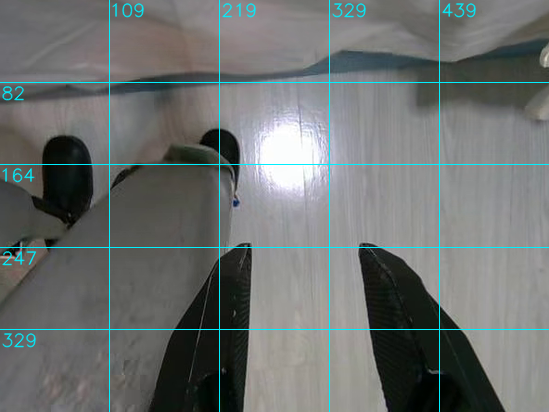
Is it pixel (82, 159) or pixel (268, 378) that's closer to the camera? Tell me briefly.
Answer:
Going with pixel (82, 159).
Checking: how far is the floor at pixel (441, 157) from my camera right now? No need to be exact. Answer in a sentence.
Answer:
That's 653 mm.
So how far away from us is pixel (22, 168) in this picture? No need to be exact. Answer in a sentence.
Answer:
It's 585 mm away.
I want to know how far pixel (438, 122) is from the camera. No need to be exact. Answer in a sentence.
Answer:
It's roughly 640 mm from the lens.
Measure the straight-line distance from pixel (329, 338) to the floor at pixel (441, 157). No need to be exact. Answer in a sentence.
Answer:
It comes to 382 mm.
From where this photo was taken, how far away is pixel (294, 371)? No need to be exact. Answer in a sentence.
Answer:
Pixel (294, 371) sits about 707 mm away.
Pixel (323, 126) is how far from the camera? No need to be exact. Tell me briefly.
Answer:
Close to 620 mm.
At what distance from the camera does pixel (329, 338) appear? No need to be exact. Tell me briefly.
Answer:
Somewhere near 695 mm.
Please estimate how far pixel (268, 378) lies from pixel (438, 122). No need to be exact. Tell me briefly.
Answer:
Just about 553 mm.
